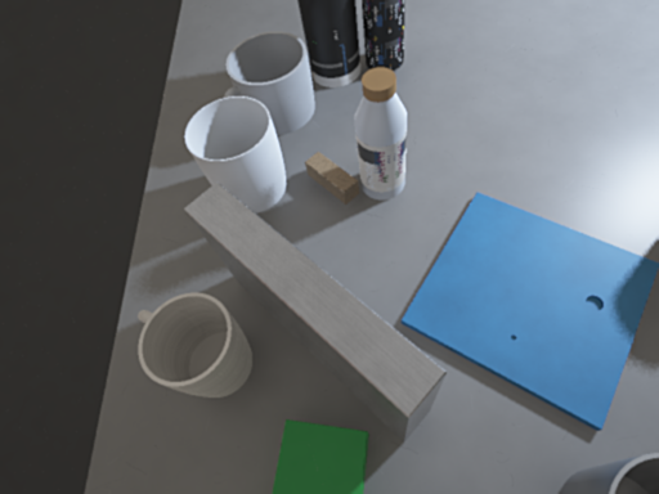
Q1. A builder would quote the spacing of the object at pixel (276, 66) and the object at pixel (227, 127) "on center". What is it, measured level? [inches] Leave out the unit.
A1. 5.2

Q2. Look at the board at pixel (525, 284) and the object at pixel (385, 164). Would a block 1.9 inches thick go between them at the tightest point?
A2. Yes

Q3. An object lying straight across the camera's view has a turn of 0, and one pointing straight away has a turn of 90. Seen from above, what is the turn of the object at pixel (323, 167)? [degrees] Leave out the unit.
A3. 47

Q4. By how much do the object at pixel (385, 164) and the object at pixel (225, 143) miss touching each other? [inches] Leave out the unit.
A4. 3.3

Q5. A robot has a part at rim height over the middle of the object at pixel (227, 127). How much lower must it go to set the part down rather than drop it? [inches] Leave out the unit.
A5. 3.8

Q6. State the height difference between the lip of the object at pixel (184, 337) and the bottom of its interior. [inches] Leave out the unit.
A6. 3.1

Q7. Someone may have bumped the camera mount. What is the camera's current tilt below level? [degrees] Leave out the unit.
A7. 59

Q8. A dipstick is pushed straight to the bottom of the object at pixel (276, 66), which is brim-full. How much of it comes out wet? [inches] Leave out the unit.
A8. 2.9

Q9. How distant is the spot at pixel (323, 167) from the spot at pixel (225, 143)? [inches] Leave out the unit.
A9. 4.7

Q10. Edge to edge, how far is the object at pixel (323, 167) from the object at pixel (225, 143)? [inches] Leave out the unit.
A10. 1.0

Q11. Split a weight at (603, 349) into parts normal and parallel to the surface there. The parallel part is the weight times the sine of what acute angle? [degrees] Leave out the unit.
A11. 0

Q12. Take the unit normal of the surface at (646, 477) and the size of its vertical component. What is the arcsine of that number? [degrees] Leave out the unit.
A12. 2

